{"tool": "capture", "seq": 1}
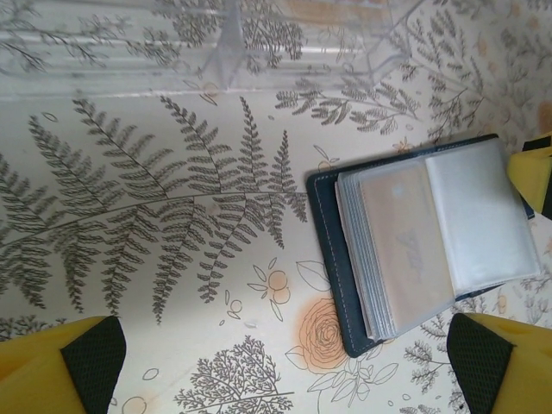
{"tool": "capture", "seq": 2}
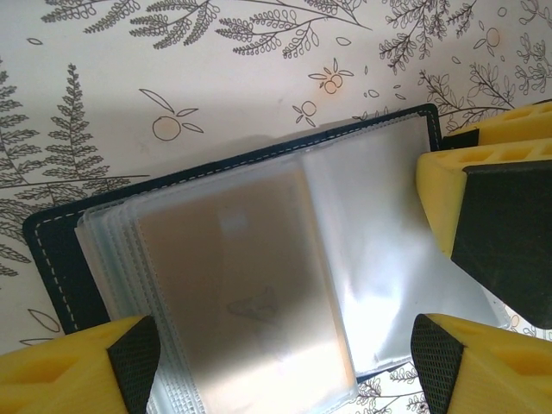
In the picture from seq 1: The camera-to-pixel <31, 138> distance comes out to thirteen centimetres.
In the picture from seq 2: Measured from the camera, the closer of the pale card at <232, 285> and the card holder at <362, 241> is the pale card.
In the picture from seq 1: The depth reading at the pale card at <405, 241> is twenty centimetres.
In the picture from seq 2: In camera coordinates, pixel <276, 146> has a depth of twelve centimetres.
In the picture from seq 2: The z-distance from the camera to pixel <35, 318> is ten centimetres.
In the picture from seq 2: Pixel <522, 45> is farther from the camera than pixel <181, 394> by six centimetres.
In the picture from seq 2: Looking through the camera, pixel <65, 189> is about ten centimetres away.
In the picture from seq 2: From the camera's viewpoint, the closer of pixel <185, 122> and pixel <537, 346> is pixel <537, 346>.
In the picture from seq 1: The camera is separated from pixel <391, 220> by nineteen centimetres.
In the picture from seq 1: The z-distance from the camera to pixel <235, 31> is seventeen centimetres.
